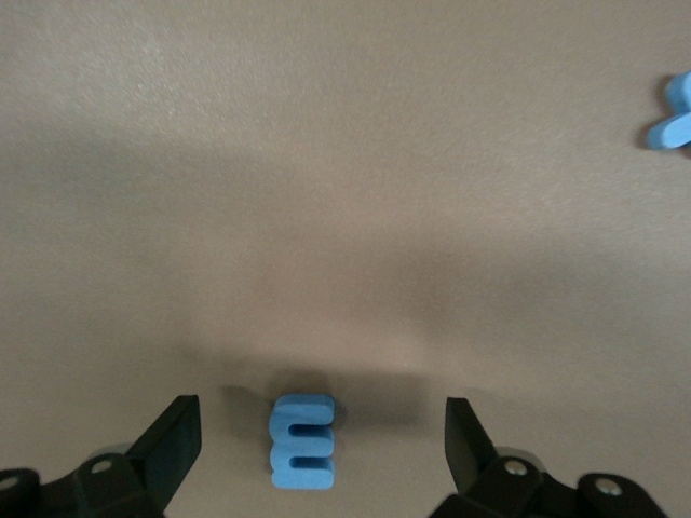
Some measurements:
From the camera, how far is the surface at (224, 168)? Tell me briefly.
14.3 cm or so.
In this picture, how far from the camera is the surface at (595, 304)? Tell me briefly.
Roughly 15.0 cm from the viewpoint.
Distance from camera to the surface at (116, 431): does it exceed 9.6 cm?
Yep
If I'm looking through this camera, how far away is the surface at (347, 216)? Answer in a sentence.
Its depth is about 14.5 cm.
How far does the surface at (116, 431) sit from the surface at (347, 216)? Answer in a sentence.
I get 12.5 cm.
